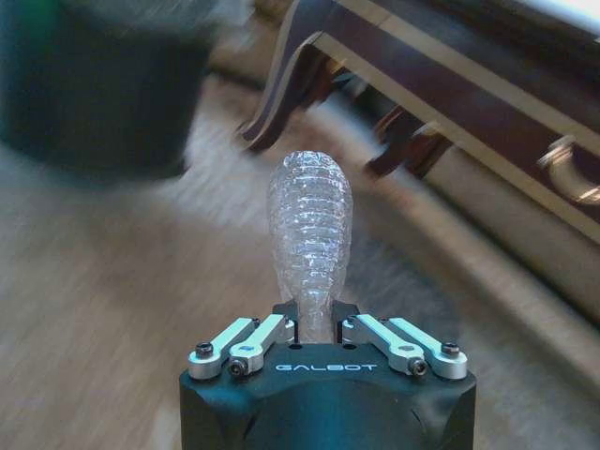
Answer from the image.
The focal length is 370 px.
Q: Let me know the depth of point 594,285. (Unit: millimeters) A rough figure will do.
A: approximately 1422 mm
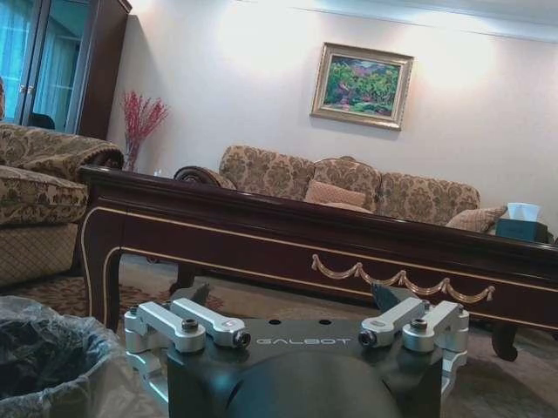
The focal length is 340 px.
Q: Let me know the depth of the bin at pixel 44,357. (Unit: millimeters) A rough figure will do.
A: approximately 492 mm
